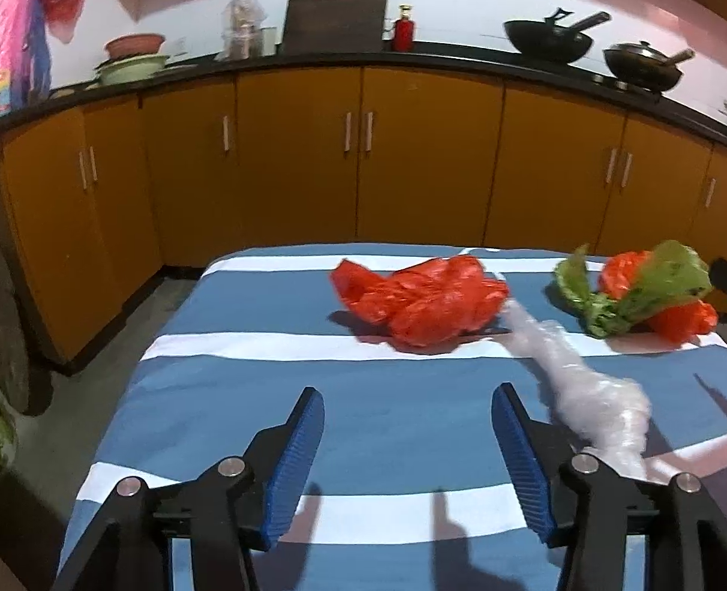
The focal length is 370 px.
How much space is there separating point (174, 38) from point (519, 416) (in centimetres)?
201.2

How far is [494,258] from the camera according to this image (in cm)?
38.9

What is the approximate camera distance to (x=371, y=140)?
94.5 centimetres

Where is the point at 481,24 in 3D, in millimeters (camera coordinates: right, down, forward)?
(431, -1086, 1124)

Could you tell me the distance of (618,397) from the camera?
16.7 centimetres

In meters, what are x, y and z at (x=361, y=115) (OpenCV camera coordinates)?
(-0.016, -0.483, 0.913)

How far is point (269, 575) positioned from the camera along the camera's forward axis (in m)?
0.130

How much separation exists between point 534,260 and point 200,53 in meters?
1.739

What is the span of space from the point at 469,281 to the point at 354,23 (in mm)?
1409

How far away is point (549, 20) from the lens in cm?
85.1

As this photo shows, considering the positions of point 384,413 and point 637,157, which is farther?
point 637,157

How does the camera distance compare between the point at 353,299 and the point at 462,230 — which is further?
the point at 462,230

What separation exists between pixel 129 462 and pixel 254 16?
148.3 centimetres

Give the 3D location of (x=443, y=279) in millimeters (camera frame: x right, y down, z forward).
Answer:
(56, -11, 254)

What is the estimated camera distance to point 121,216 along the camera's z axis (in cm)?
100.5

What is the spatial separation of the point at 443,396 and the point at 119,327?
1246 mm

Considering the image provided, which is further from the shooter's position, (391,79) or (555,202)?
(555,202)

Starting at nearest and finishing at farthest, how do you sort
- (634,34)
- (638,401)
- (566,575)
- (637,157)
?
(566,575) < (638,401) < (637,157) < (634,34)

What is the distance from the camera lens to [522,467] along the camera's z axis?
80 millimetres

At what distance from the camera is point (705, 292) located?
0.665 feet

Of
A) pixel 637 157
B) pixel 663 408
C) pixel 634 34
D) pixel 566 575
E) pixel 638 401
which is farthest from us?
pixel 634 34

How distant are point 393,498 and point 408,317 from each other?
12.1cm

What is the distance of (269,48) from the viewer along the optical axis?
1.177 m
